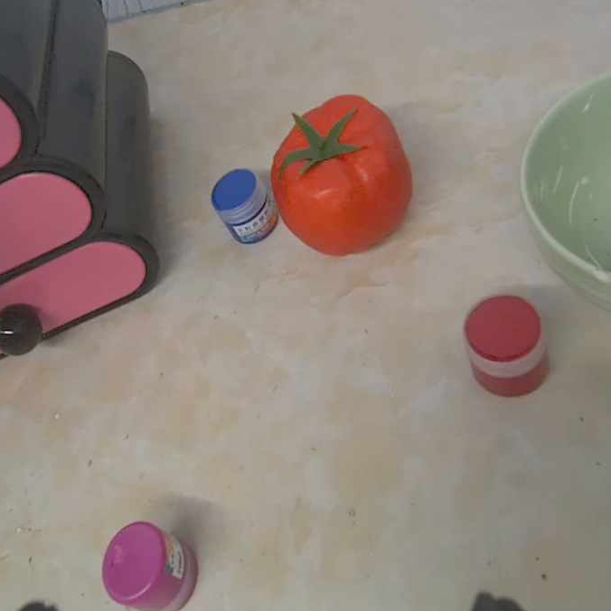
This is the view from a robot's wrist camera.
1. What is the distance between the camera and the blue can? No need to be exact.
Approx. 37cm.
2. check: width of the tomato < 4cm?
Nope.
